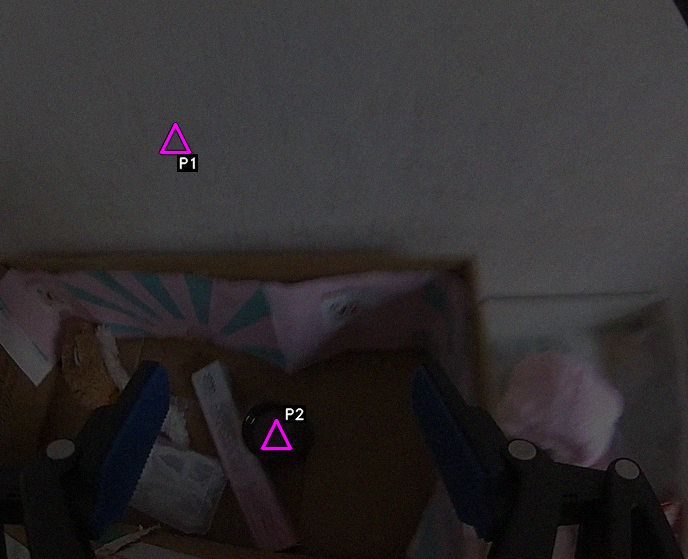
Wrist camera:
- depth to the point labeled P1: 13.7 centimetres.
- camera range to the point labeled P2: 22.0 centimetres.
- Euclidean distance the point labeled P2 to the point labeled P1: 16.8 centimetres.
